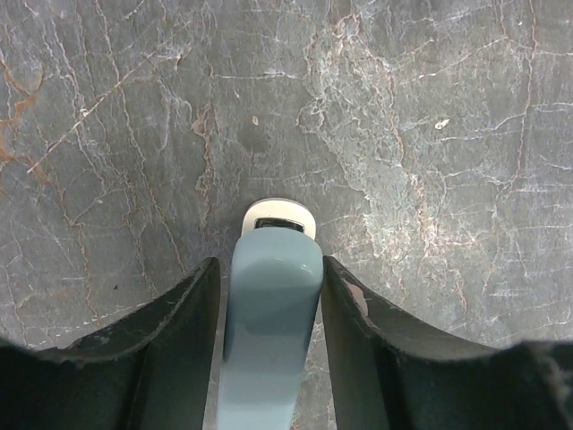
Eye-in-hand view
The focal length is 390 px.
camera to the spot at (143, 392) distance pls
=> The camera is 5.9cm from the spot at (143, 392).
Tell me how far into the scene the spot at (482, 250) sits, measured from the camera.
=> Roughly 16.9cm.
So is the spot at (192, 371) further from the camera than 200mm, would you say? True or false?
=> false
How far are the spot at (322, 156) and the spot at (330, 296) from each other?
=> roughly 6.4cm
